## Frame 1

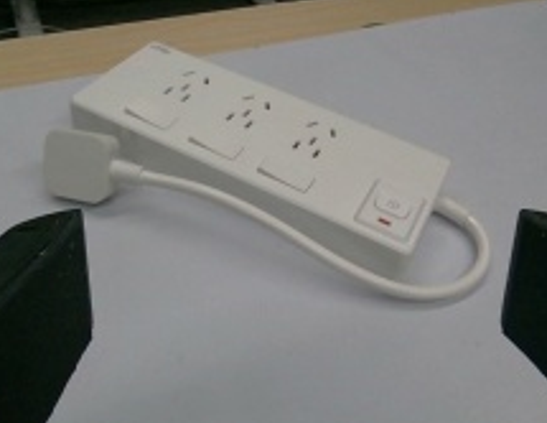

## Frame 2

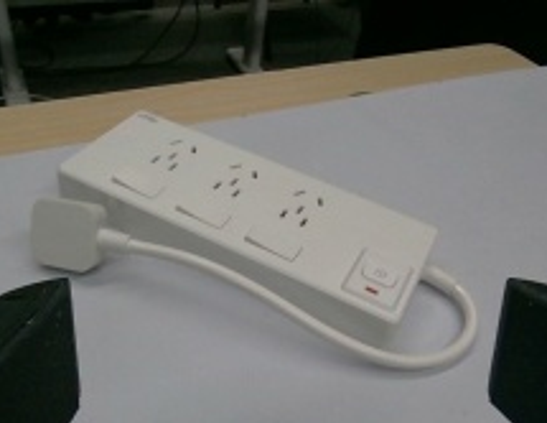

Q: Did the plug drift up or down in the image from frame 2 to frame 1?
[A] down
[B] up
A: B
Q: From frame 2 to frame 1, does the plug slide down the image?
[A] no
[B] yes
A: A
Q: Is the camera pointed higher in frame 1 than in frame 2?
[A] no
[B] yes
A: A
